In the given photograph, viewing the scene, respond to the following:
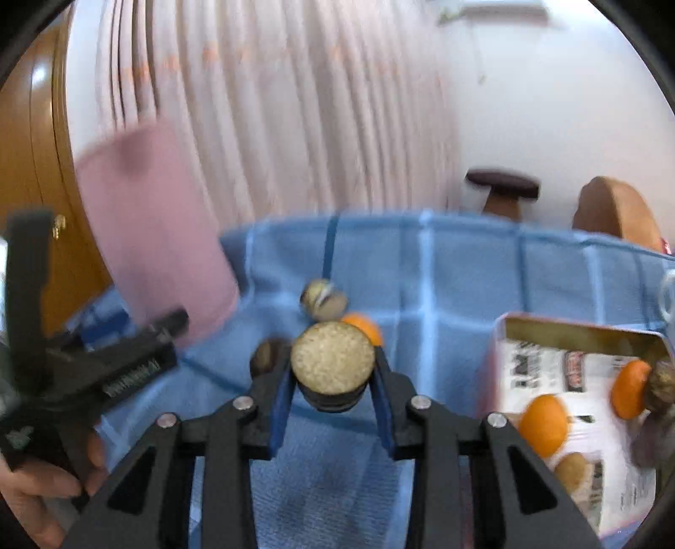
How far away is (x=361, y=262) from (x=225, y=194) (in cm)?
83.8

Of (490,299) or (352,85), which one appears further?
(352,85)

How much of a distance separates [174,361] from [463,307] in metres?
0.226

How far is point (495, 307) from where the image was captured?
20.4 centimetres

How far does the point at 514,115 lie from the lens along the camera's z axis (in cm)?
138.4

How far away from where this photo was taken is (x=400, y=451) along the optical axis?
6.3 centimetres

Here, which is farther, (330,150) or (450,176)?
(450,176)

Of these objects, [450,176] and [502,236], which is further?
[450,176]

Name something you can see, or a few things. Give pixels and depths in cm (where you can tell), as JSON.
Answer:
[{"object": "halved dark fruit", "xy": [332, 359], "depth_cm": 10.2}, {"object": "tin tray", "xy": [578, 338]}]

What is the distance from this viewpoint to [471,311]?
8.18 inches

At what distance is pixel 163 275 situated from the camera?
0.206 meters

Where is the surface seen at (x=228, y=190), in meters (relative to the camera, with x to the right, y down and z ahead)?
(-0.387, -0.379, 0.885)

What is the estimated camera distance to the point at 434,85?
1.451 metres

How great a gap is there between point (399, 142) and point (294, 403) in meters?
1.683

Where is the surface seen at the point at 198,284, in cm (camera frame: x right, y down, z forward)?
(-13.1, -0.5, 23.6)

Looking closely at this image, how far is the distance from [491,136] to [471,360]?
2466 millimetres

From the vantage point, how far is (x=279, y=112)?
0.907 meters

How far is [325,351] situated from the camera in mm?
104
